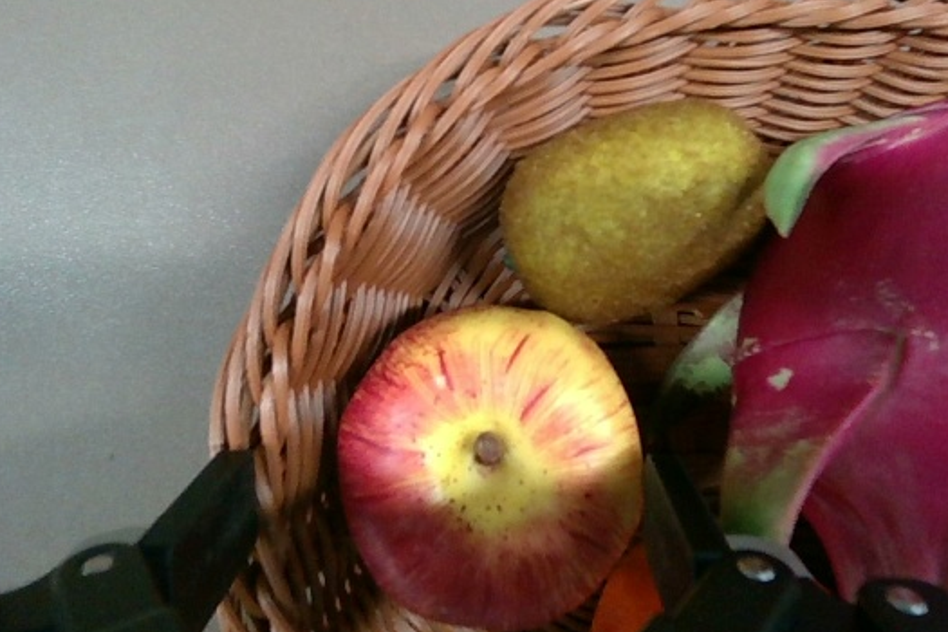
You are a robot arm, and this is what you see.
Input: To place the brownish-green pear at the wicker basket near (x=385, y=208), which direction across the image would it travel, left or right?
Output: Left.
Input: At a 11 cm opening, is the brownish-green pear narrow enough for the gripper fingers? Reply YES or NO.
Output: YES.
